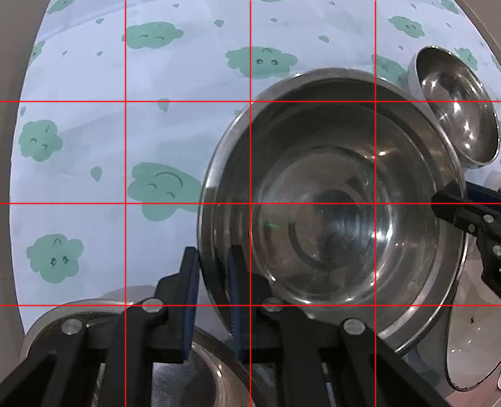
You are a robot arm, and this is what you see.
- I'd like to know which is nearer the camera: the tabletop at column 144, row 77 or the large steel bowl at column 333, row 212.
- The large steel bowl
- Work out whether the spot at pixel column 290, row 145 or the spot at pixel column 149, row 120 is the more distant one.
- The spot at pixel column 149, row 120
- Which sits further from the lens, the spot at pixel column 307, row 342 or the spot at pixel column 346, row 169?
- The spot at pixel column 346, row 169
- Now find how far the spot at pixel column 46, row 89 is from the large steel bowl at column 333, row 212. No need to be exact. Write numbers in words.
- Thirty-one centimetres
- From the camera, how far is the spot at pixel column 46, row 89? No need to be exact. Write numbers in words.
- Twenty centimetres
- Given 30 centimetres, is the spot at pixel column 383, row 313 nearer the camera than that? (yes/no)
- Yes
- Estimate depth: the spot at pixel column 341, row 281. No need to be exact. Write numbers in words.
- Eighteen centimetres
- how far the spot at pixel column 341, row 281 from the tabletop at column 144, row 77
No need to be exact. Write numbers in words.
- Twenty-four centimetres
